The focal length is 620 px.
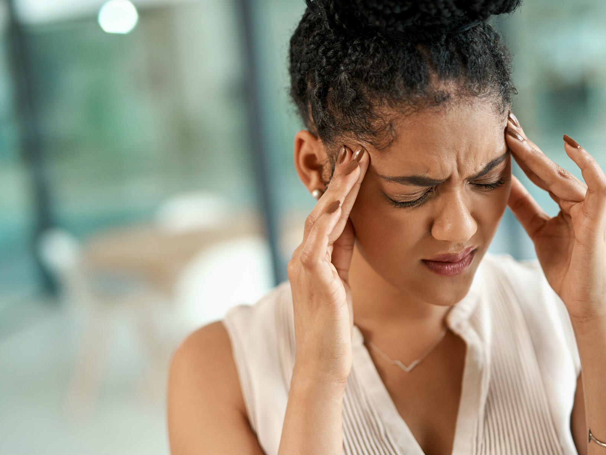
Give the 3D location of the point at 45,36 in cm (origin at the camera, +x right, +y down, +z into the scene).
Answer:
(-164, -122, 389)

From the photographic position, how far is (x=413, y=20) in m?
0.80

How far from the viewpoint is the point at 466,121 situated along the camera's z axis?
2.84ft

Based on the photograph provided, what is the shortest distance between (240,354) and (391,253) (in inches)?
13.2

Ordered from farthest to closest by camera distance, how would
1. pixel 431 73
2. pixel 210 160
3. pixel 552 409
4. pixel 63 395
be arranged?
pixel 210 160 → pixel 63 395 → pixel 552 409 → pixel 431 73

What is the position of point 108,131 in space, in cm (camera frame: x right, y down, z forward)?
(-125, -62, 394)

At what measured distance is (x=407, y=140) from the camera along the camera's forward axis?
34.2 inches

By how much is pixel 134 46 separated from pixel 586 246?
10.8 ft

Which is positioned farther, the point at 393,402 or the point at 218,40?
the point at 218,40

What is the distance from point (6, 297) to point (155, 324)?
4.27 ft

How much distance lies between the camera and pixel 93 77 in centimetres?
390

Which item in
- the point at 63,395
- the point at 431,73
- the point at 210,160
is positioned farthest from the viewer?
the point at 210,160

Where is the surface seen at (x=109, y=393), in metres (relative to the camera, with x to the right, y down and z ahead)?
(-0.99, 0.85, 3.14)

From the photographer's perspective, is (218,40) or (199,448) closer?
(199,448)

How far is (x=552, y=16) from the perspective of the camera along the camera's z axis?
142 inches

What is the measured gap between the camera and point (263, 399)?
1.05 m

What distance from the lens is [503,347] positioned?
44.1 inches

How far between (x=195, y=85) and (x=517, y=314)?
9.57ft

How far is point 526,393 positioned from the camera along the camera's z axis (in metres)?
1.08

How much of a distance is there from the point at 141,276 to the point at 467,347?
240cm

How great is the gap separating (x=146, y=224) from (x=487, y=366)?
3.03m

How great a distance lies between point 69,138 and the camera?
410 centimetres
